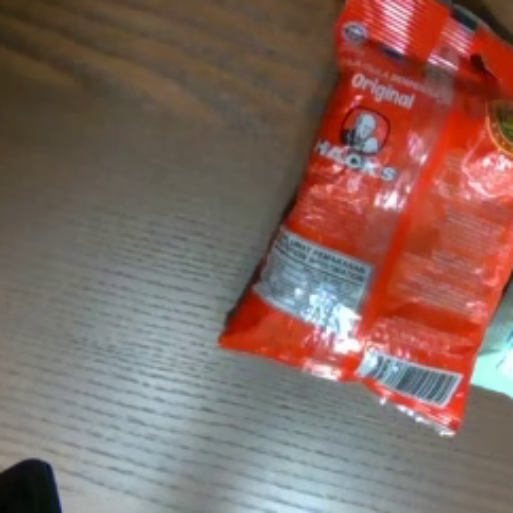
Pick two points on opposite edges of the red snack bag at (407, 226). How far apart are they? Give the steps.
Actual span ≈ 15.0 cm
Opposite edges: (349, 379), (485, 27)
Apparent span = √((485 − 349)² + (379 − 27)²) = 377 px
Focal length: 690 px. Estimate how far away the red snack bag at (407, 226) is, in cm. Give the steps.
Distance from the camera = focal length × actual span / apparent span = 690 × 15.0 / 377 = 27.5 cm
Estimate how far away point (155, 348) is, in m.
0.306
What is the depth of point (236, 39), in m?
0.279
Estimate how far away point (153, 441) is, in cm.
31.6
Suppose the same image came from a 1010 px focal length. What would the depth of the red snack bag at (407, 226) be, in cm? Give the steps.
Distance from the camera = focal length × actual span / apparent span = 1010 × 15.0 / 377 = 40.2 cm
